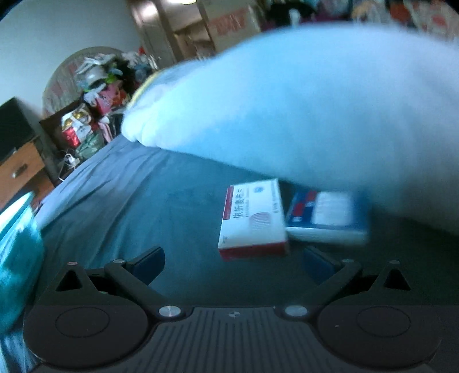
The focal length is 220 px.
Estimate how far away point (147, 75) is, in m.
1.834
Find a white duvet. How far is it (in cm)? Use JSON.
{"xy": [343, 106], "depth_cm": 17.8}
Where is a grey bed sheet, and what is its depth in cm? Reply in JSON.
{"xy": [136, 197], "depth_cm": 33.0}
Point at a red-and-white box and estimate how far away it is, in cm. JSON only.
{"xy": [252, 229], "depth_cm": 17.8}
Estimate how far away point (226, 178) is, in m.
0.291
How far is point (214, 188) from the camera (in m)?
0.280
